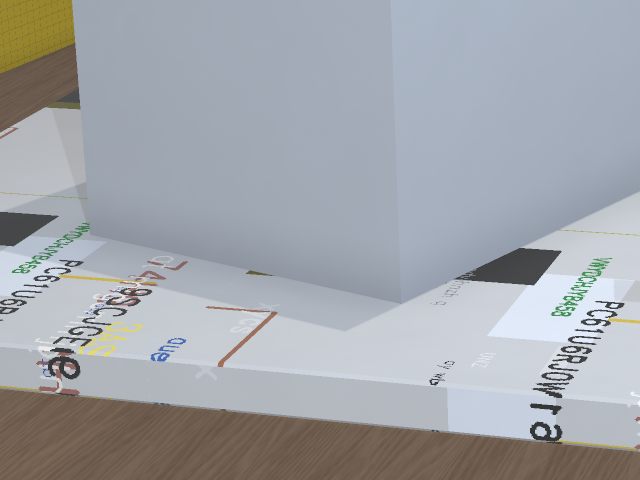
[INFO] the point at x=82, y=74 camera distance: 1.5 m
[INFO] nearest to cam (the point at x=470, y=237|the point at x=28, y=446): the point at x=470, y=237
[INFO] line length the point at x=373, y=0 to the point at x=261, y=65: 0.1 m
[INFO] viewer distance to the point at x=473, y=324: 1.4 m
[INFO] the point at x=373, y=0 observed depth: 1.3 m
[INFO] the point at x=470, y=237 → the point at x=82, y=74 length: 0.3 m
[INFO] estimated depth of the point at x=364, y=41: 1.4 m
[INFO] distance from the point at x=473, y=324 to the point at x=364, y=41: 0.2 m
